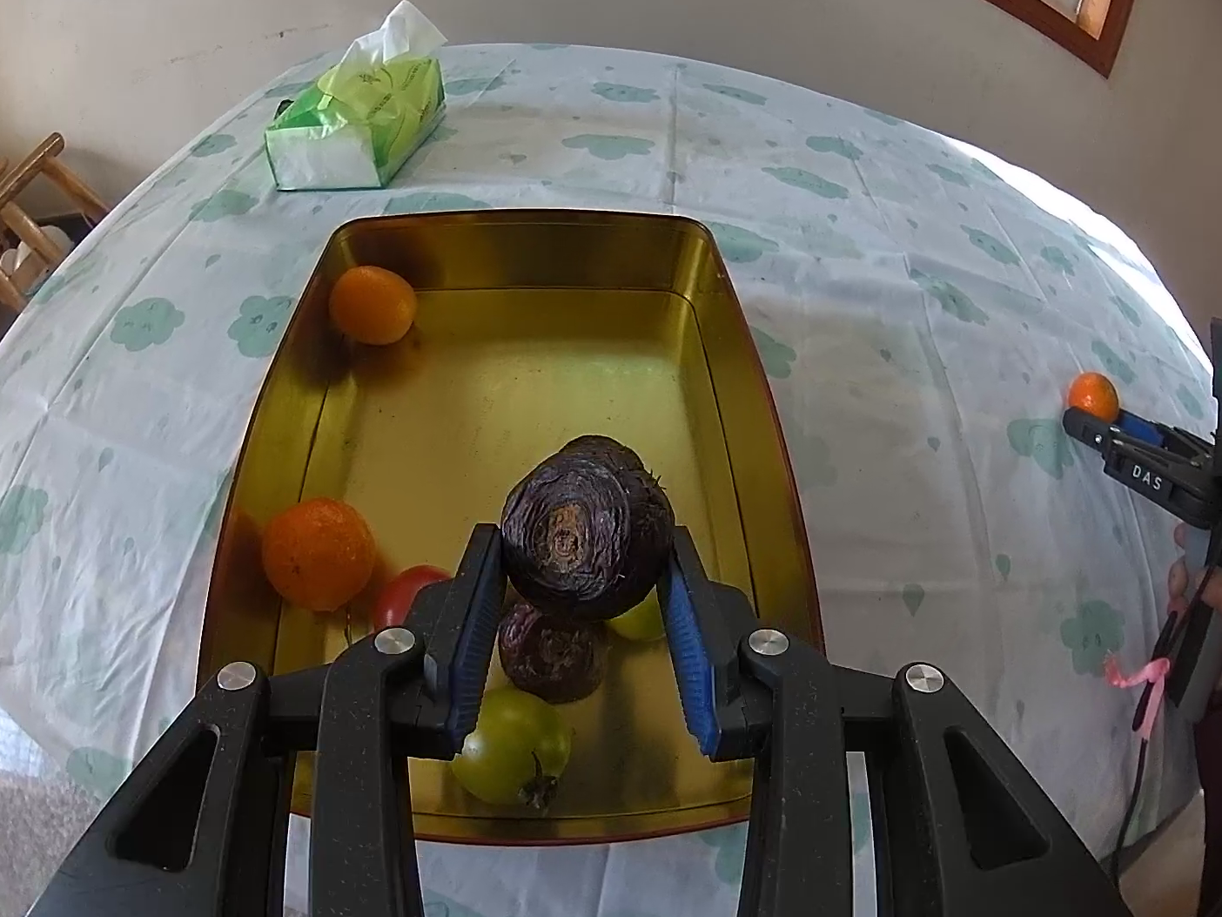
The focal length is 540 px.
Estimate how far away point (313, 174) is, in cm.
31.5
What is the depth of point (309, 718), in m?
0.06
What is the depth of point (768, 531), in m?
0.17
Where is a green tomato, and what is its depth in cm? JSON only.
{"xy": [515, 755], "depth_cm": 11.7}
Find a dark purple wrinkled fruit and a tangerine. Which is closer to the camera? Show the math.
Dark purple wrinkled fruit: at (587, 523), depth ~ 10.7 cm
Tangerine: at (317, 547), depth ~ 14.5 cm
Compare the depths: 10.7 < 14.5
Closer: dark purple wrinkled fruit
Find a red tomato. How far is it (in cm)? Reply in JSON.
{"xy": [385, 602], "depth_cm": 14.6}
